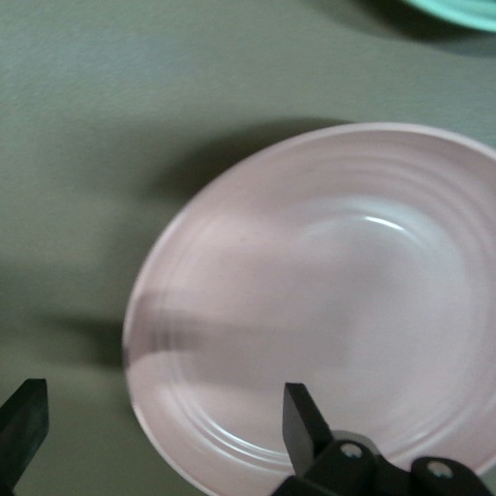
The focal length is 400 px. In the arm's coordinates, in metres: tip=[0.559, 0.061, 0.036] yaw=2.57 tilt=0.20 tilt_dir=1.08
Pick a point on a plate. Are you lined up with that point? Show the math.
Plate: at (345, 264)
Going straight down, the gripper lands at: (168, 363)
Error right in the picture: about 0.084 m
Error up in the picture: about 0.047 m
Picture right, in the arm's axes = (cos(yaw), sin(yaw)) = (cos(2.57), sin(2.57)) = (-0.841, 0.541)
Picture up, in the arm's axes = (-sin(yaw), cos(yaw)) = (-0.541, -0.841)
Move = error right * picture right + error up * picture up = 0.084 * (-0.841, 0.541) + 0.047 * (-0.541, -0.841) = (-0.096, 0.006) m
Target = tip + move = (0.559, 0.061) + (-0.096, 0.006) = (0.463, 0.067) m
Distance to move = sqrt((-0.096)^2 + 0.006^2) = 0.096 m
Lined up (within 0.02 m)? 0.096 >= 0.02, so no
